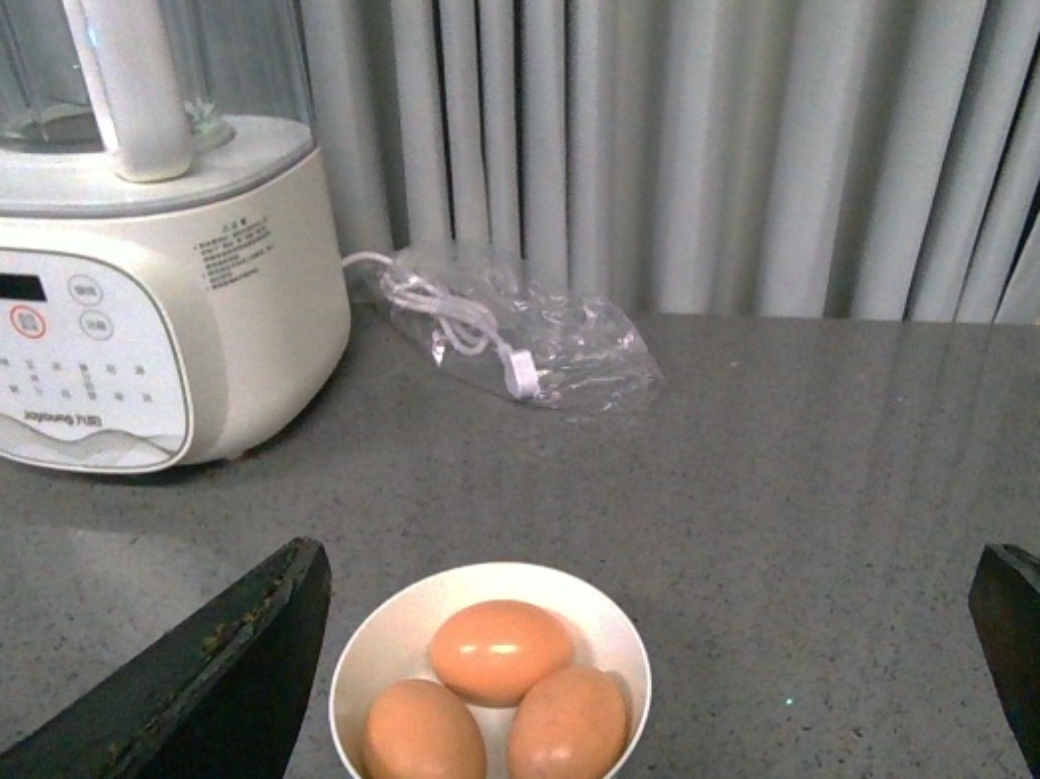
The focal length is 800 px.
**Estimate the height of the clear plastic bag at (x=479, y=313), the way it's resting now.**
approximately 4.8 cm

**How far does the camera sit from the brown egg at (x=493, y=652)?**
approximately 31.6 cm

